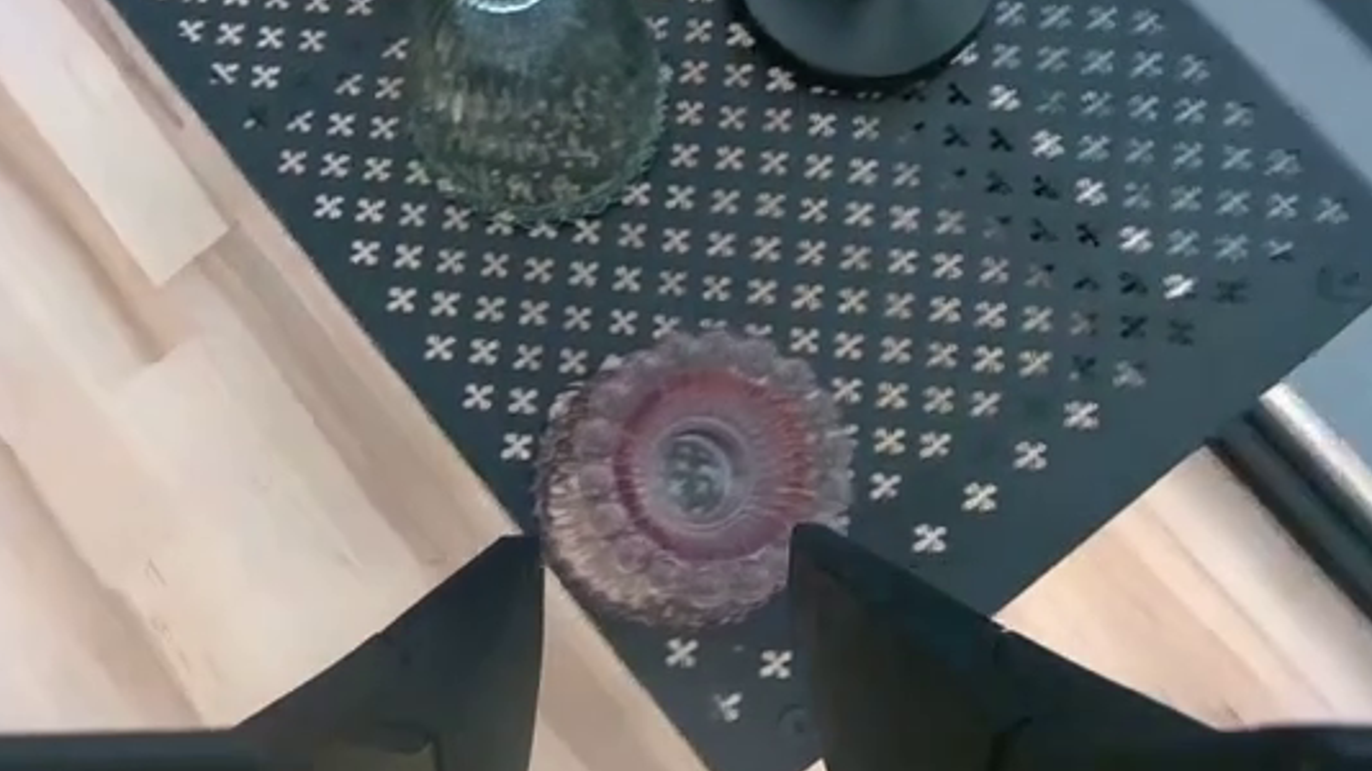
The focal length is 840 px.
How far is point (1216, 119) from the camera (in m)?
0.212
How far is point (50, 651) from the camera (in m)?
0.348
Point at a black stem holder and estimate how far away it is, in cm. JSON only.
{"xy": [859, 3], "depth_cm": 20.6}
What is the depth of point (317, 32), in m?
0.224
